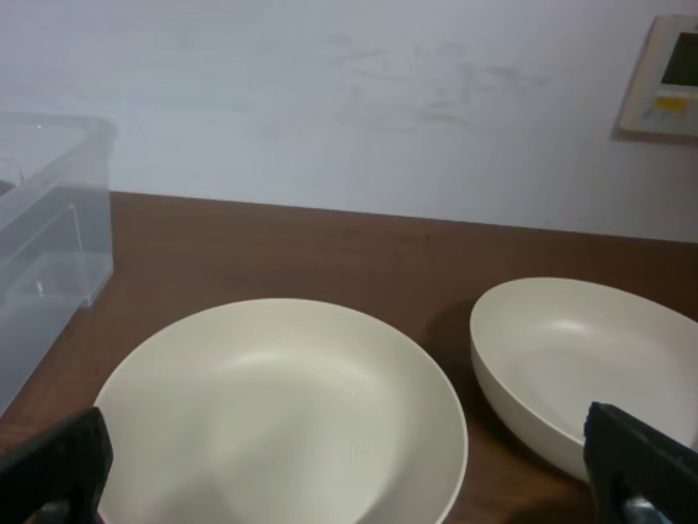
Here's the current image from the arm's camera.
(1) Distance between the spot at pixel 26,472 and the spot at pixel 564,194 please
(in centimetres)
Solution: 63.3 centimetres
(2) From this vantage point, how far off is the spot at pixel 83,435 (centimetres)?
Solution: 8.7 centimetres
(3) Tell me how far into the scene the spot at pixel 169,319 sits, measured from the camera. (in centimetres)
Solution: 39.1 centimetres
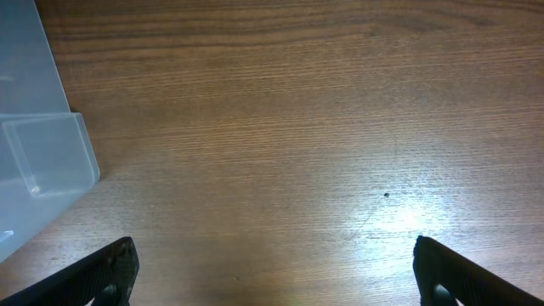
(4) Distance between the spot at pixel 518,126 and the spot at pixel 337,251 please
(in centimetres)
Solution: 20.6 centimetres
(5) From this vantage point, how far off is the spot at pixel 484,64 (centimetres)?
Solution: 23.8 centimetres
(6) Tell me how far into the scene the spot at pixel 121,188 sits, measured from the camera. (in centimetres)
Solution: 27.1 centimetres
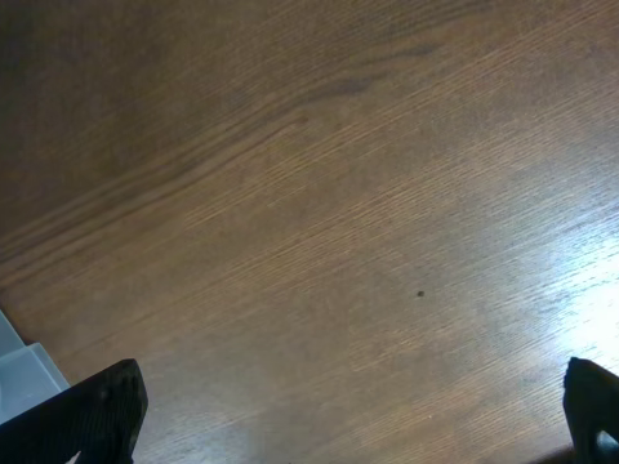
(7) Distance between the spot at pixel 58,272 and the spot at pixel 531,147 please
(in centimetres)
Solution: 36.0 centimetres
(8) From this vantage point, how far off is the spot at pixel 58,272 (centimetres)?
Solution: 33.8 centimetres
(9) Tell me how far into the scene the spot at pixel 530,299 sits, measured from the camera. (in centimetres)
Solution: 28.8 centimetres
